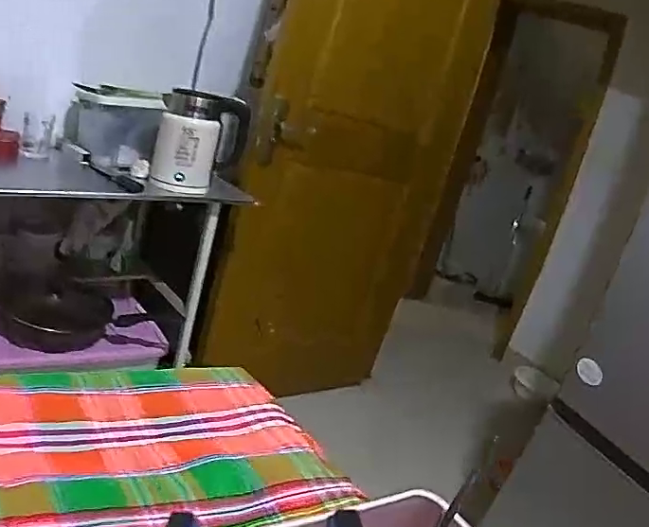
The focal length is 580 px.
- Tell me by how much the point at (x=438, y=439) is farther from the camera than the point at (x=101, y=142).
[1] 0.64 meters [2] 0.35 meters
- 1
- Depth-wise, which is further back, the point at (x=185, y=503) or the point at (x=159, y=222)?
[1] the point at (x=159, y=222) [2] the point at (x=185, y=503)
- 1
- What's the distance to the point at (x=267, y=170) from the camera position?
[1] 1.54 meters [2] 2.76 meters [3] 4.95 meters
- 1
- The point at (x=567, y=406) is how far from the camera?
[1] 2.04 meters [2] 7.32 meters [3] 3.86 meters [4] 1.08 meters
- 4
